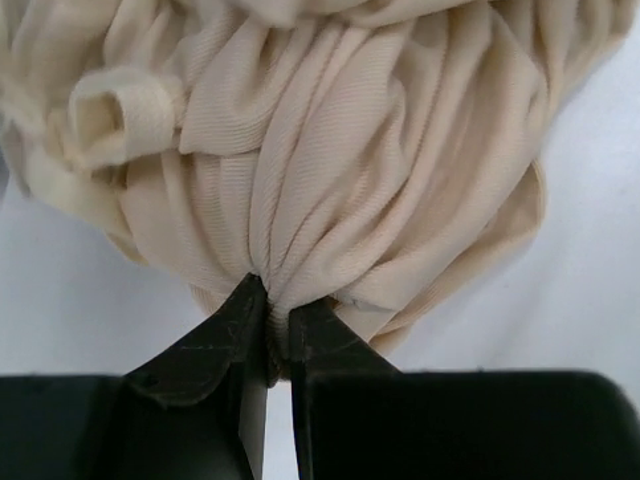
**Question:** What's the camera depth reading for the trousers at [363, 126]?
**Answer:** Its depth is about 0.119 meters.

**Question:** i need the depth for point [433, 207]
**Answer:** About 0.131 meters.

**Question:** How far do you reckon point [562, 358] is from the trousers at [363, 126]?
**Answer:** Somewhere around 0.145 meters.

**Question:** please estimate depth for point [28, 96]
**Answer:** Around 0.164 meters.

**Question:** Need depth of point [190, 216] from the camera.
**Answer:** Around 0.149 meters.

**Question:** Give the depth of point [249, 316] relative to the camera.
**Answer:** The camera is 0.105 meters from point [249, 316].

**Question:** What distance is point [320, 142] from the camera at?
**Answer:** Somewhere near 0.118 meters.

